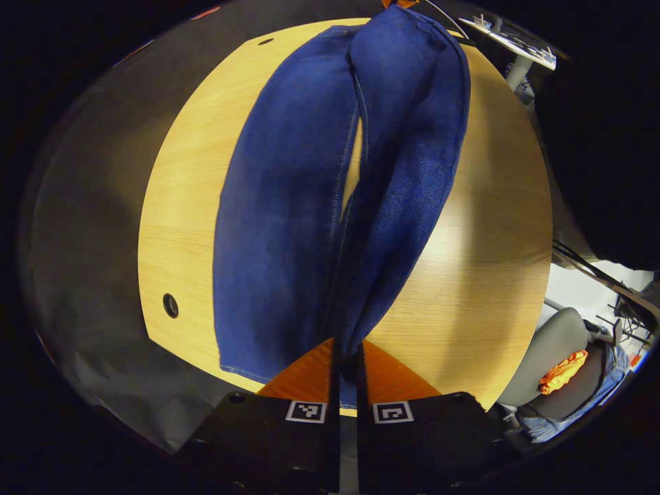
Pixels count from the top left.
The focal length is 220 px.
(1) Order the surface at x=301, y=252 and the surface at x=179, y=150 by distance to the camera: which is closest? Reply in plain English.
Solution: Looks like the surface at x=301, y=252.
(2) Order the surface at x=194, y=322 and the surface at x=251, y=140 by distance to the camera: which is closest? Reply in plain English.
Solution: Looks like the surface at x=251, y=140.
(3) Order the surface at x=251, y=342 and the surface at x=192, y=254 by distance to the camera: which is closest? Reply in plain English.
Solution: Looks like the surface at x=251, y=342.
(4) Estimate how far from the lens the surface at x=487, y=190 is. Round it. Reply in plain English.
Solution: The surface at x=487, y=190 sits about 5 inches away.
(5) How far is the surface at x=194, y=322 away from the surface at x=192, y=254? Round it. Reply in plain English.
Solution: Close to 3 inches.
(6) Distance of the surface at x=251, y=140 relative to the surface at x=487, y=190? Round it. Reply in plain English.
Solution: They're about 7 inches apart.
